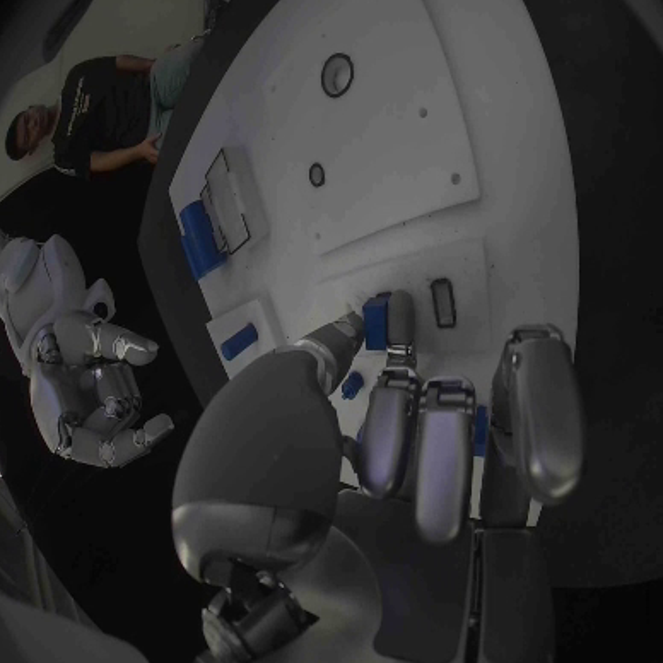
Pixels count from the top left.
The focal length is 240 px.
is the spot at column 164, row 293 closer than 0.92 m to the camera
Yes.

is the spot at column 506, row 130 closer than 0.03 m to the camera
No.

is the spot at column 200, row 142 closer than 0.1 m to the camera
No.

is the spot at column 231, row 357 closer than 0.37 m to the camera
Yes.

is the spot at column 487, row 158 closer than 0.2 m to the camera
Yes.

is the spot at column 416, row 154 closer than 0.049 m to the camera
No.

